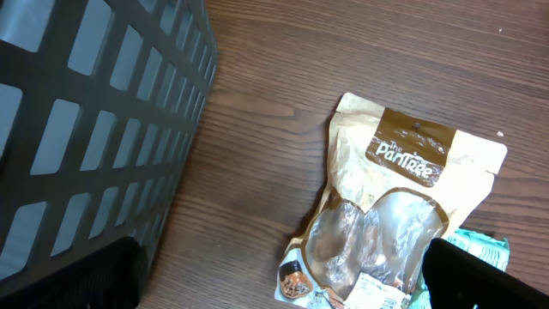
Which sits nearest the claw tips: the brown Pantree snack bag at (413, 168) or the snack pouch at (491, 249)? brown Pantree snack bag
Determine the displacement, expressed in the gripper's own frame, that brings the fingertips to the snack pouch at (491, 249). 20.6 cm right, then 12.4 cm down, then 12.6 cm forward
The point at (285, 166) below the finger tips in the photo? no
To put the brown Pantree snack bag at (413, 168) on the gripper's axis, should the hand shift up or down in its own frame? down
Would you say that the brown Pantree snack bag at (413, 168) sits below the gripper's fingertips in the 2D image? no
